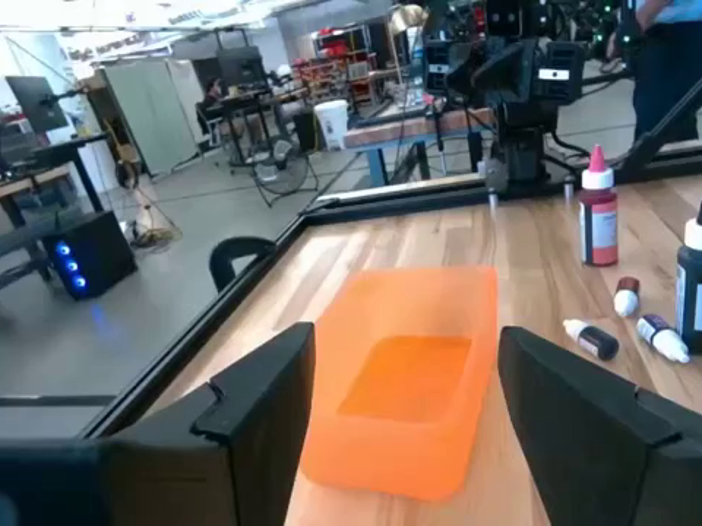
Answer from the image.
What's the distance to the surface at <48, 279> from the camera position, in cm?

I'd say 368.0 cm.

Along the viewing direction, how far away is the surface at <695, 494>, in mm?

Somewhere near 51 mm.

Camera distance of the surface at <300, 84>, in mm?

The camera is 4779 mm from the surface at <300, 84>.

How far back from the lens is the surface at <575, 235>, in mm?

About 545 mm from the camera.

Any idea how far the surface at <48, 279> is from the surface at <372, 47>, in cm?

Around 345.9 cm.

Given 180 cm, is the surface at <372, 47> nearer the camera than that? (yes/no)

no

